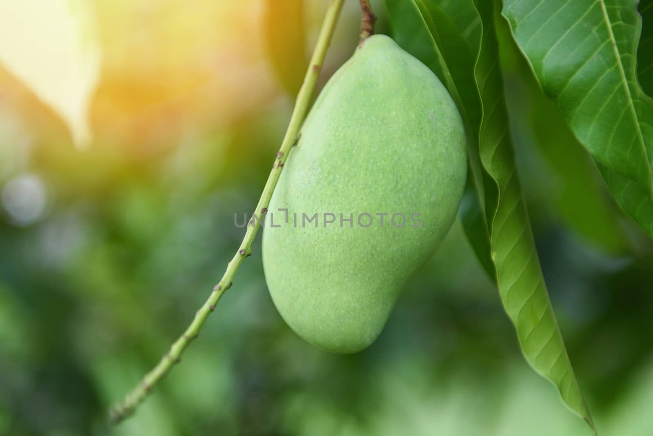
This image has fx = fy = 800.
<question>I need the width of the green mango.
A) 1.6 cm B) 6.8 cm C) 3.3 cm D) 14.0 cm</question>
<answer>B</answer>
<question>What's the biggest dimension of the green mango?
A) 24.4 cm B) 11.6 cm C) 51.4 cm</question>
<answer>B</answer>
